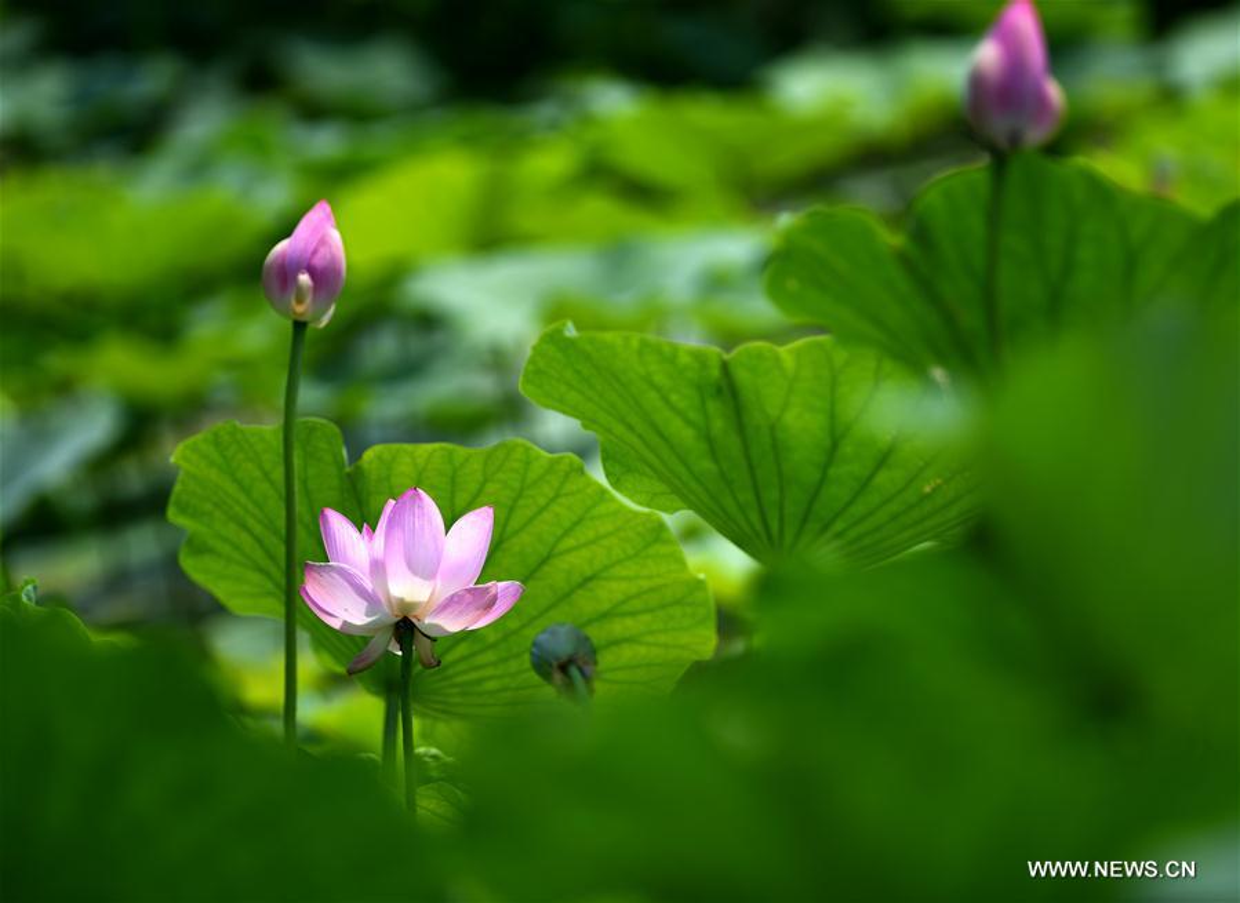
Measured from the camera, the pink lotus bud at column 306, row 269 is one hundred ninety-three centimetres away.
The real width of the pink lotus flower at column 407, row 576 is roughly seventeen centimetres.
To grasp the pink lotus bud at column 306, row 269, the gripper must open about seven centimetres.
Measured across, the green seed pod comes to six centimetres.
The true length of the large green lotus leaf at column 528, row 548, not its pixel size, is forty-seven centimetres.
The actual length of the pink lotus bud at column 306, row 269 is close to ten centimetres.
